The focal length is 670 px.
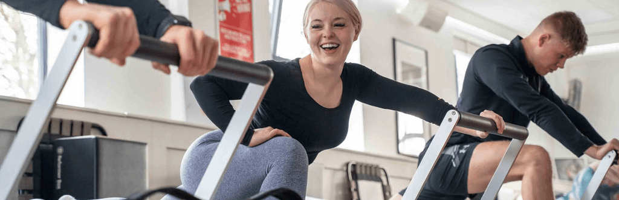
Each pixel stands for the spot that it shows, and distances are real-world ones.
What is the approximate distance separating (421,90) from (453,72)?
5.98 m

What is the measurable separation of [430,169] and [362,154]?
185 inches

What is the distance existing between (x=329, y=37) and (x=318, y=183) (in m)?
3.37

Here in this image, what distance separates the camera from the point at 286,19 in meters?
6.19

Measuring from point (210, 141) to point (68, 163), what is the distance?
183 centimetres

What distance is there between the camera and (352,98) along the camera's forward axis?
190cm

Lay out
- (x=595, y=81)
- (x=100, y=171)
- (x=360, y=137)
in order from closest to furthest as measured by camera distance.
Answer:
(x=100, y=171) → (x=360, y=137) → (x=595, y=81)

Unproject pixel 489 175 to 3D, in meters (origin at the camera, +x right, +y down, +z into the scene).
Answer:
(0.61, 0.25, 2.25)

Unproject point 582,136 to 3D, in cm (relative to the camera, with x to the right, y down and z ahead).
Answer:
(98, 13, 240)

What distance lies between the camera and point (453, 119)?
1506 mm

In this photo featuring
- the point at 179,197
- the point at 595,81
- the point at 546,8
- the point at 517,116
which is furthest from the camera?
the point at 595,81

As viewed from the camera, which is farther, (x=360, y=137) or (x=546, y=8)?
(x=546, y=8)

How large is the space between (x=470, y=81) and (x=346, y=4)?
78cm

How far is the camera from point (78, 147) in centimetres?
321

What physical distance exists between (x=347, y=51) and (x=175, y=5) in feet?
9.52

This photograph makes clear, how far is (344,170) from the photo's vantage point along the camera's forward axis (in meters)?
5.91

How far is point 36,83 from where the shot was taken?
402 centimetres

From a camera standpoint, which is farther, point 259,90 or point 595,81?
point 595,81

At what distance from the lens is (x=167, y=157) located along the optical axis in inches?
168

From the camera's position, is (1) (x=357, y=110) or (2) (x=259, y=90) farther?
(1) (x=357, y=110)

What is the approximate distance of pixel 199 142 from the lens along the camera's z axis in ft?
5.49

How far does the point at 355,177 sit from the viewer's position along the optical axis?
5898mm

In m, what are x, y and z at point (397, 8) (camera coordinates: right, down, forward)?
(0.93, -0.96, 7.05)
